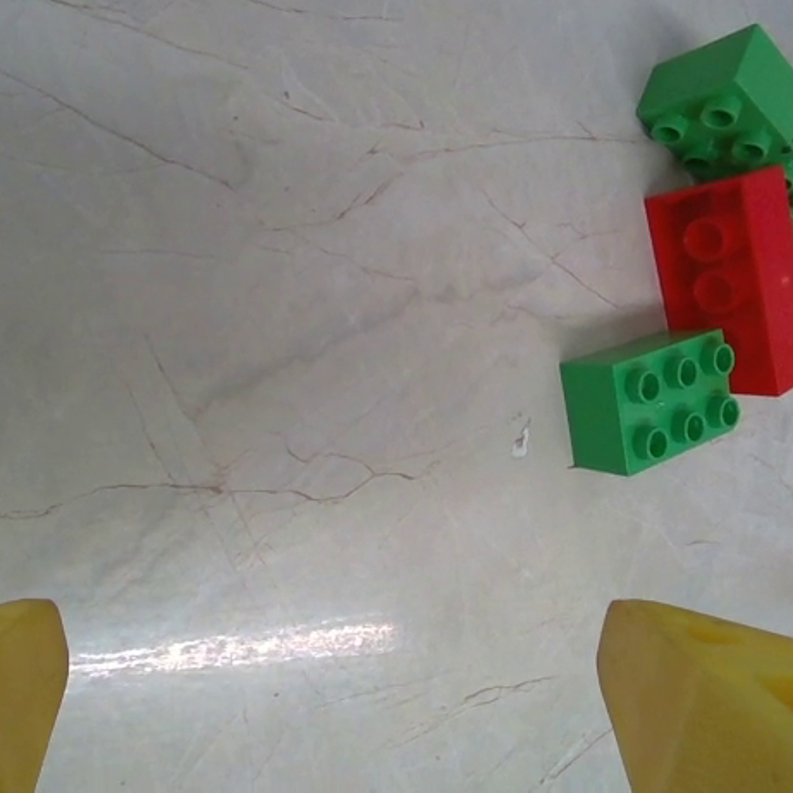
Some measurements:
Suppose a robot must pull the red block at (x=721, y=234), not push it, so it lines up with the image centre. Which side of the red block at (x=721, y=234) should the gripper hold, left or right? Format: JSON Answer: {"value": "left"}
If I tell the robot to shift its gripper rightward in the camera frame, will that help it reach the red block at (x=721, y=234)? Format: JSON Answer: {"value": "yes"}
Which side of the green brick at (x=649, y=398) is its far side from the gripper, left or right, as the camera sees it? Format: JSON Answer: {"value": "right"}
